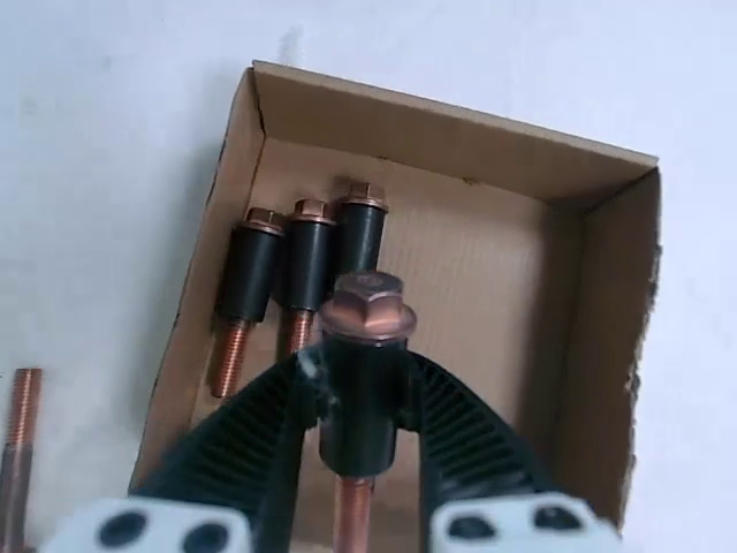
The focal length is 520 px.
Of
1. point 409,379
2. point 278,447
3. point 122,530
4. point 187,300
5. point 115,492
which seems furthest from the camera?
point 115,492

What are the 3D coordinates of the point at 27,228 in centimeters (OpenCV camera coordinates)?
(-13.6, -1.9, 20.1)

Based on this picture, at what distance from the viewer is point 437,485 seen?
0.085 m

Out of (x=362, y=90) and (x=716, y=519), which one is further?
(x=716, y=519)

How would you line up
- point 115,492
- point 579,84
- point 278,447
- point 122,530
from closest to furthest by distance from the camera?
point 122,530, point 278,447, point 115,492, point 579,84

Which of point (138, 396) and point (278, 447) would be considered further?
point (138, 396)

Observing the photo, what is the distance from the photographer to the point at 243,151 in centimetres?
18.8

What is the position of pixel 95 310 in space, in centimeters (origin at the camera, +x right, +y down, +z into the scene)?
(-10.9, 1.3, 19.9)

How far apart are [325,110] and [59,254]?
11.7 centimetres

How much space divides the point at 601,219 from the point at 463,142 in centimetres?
6.7

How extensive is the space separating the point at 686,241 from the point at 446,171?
0.112 metres

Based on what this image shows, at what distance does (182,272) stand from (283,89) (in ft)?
0.265

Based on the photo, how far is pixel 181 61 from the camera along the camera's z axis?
213 millimetres

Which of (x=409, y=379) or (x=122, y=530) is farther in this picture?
(x=409, y=379)

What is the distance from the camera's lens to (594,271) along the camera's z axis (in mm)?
205

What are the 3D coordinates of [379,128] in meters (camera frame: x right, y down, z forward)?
(0.000, -0.054, 0.188)

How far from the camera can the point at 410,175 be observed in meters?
0.212

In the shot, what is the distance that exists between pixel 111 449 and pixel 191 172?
0.110 metres

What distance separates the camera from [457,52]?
225 mm

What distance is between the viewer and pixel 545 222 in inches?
8.46

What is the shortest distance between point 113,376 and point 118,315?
23 millimetres

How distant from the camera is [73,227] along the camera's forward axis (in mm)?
202

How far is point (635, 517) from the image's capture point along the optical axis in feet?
0.683
